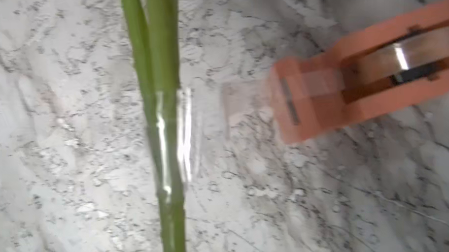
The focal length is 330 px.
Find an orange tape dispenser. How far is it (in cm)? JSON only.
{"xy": [321, 109], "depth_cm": 18.1}
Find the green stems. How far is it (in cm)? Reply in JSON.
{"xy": [171, 242], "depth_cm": 8.8}
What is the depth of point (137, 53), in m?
0.090
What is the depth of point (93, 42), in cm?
26.5
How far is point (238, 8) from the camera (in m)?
0.247
